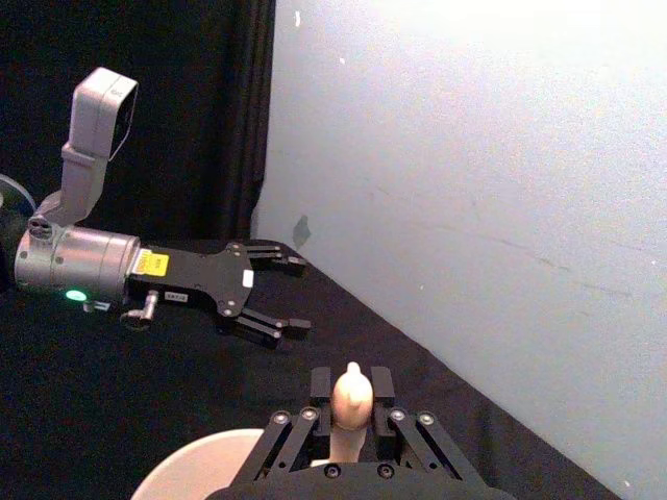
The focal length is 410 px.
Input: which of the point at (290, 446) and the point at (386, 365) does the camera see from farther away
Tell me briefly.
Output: The point at (386, 365), I'd say.
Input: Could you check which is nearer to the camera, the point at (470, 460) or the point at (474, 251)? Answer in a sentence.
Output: The point at (470, 460) is the nearer one.
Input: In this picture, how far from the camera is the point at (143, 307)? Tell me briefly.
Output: About 0.337 m.
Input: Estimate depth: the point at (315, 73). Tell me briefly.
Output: Somewhere near 0.766 m.
